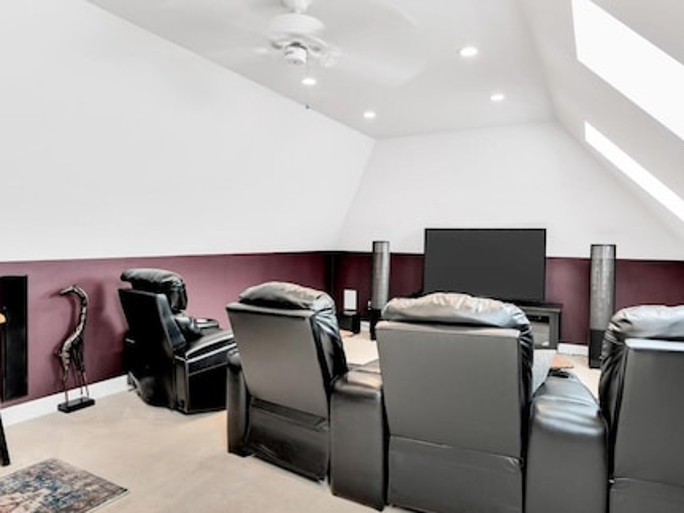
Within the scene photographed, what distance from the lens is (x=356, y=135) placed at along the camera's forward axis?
6.35 metres

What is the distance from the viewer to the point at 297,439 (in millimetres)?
2916

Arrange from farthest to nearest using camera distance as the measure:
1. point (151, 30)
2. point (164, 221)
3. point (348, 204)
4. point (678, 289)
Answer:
1. point (348, 204)
2. point (678, 289)
3. point (164, 221)
4. point (151, 30)

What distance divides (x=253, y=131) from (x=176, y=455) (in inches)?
119

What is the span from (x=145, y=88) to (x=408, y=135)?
12.7 ft

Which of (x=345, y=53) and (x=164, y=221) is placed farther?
(x=164, y=221)

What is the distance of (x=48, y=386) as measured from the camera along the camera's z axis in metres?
4.08

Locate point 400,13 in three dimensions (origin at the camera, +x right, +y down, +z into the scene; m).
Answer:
(0.38, -1.57, 2.97)

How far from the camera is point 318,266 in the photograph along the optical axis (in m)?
7.82

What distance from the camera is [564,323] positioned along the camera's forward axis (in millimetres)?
6283

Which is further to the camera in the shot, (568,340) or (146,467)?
(568,340)

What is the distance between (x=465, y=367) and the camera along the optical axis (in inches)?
86.4

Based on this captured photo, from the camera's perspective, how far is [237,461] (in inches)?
125

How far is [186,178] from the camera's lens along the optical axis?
4526 millimetres

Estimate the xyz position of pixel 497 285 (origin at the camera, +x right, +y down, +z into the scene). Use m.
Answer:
(2.06, 0.37, 6.24)

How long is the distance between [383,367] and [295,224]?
446 centimetres

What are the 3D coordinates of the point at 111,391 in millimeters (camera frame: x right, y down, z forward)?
(-2205, 1286, 4523)

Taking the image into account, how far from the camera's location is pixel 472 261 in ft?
20.9

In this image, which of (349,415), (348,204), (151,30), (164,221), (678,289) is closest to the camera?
(349,415)

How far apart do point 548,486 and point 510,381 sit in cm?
53

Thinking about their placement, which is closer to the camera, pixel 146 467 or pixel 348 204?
pixel 146 467

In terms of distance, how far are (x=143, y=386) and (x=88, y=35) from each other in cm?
290

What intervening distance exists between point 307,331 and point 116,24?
2407mm
